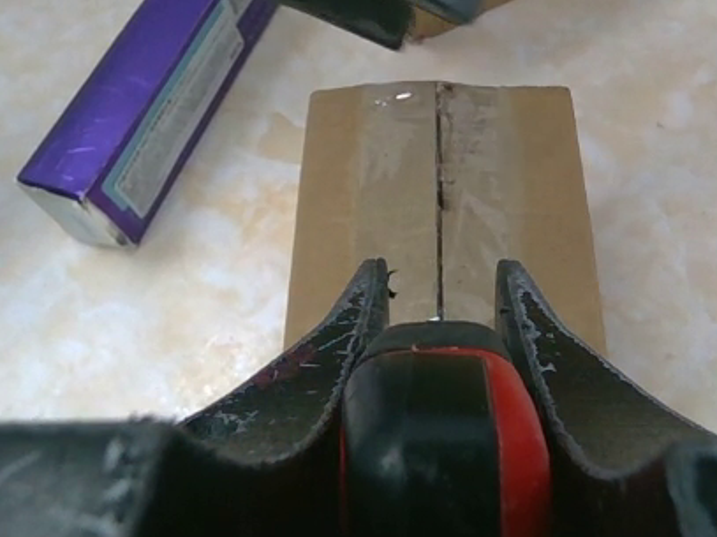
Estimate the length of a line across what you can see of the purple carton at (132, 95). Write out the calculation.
Actual size ≈ 6.0 cm
Opposite edges: (93, 72), (199, 135)
Size in pixels = √((199 − 93)² + (135 − 72)²) = 123 px
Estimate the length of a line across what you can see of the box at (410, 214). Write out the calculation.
Actual size ≈ 9.5 cm
Opposite edges: (296, 213), (589, 218)
Size in pixels = √((589 − 296)² + (218 − 213)²) = 293 px
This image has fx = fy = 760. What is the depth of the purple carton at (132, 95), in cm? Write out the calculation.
Depth = focal length × actual size / size in pixels = 760 × 6.0 / 123 = 37.1 cm
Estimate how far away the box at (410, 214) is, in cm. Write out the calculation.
Depth = focal length × actual size / size in pixels = 760 × 9.5 / 293 = 24.6 cm
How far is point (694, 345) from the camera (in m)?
0.344
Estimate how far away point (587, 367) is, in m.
0.093
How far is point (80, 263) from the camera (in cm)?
37.6
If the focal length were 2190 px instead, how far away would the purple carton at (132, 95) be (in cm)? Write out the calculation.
Depth = focal length × actual size / size in pixels = 2190 × 6.0 / 123 = 106.8 cm
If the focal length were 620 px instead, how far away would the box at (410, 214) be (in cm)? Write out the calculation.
Depth = focal length × actual size / size in pixels = 620 × 9.5 / 293 = 20.1 cm
